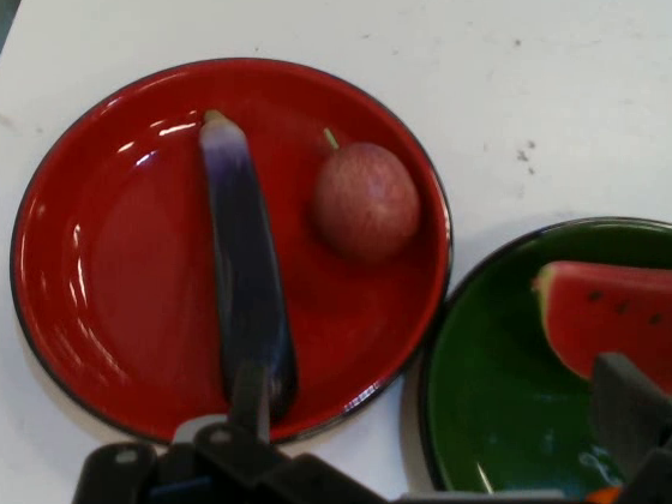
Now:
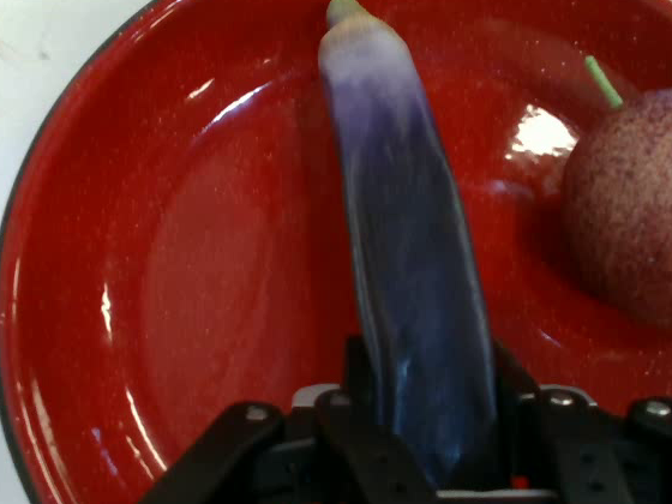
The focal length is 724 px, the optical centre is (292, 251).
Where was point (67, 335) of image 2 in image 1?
[51, 273]
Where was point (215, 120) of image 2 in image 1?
[137, 164]
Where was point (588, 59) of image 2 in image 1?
[325, 129]
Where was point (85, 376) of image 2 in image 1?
[60, 295]
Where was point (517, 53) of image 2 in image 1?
[302, 128]
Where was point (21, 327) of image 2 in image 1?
[27, 264]
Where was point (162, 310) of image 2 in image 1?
[104, 265]
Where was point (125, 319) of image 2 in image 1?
[83, 269]
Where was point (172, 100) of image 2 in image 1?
[112, 153]
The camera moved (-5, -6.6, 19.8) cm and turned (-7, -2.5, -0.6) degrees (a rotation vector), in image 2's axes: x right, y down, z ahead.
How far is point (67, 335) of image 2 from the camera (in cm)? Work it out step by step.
Same point in image 1: (51, 273)
Lens distortion: small
With the camera's turn undone = (51, 273) rotated by (7, 2.5, 0.6) degrees = (85, 182)
Disparity in y = 182 - 335 = -153 px
Pixels from centre = 182 - 251 = -69 px
Depth = (focal length * move down - pixels from centre * move ahead) / disparity = (724 * (-6.6) - (-69) * 19.8) / (-153) = (-4778.4 - (-1366.2)) / (-153) = -3412.2 / (-153) = 22.3 cm
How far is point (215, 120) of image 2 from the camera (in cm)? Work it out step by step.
Same point in image 1: (137, 164)
Lens distortion: small
With the camera's turn undone = (137, 164) rotated by (7, 2.5, 0.6) degrees = (168, 72)
Disparity in y = 72 - 120 = -48 px
Pixels from centre = 72 - 251 = -179 px
Depth = (focal length * move down - pixels from centre * move ahead) / disparity = (724 * (-6.6) - (-179) * 19.8) / (-48) = (-4778.4 - (-3544.2)) / (-48) = -1234.2 / (-48) = 25.7 cm
